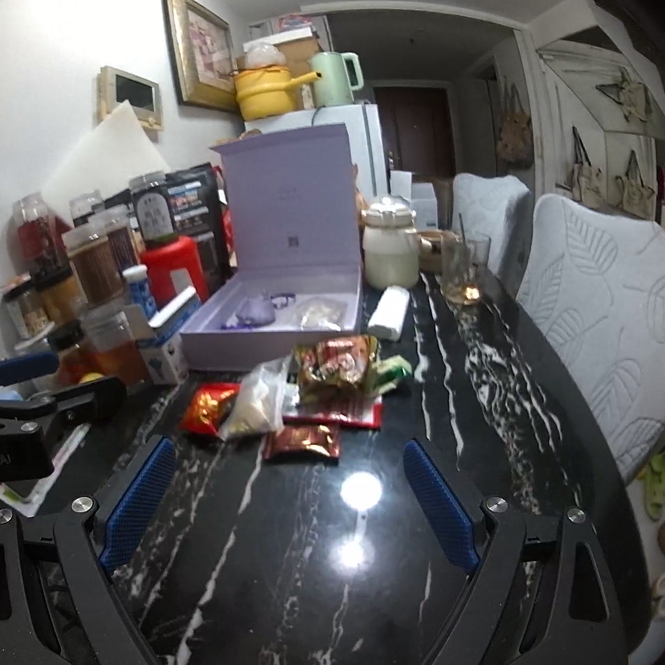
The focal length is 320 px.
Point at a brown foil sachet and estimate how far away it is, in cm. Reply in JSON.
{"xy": [304, 443], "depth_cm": 27.1}
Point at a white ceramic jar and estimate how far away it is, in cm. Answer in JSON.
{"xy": [391, 251], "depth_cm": 47.2}
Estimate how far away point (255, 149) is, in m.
0.459
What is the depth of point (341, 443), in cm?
27.8
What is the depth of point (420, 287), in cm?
53.4
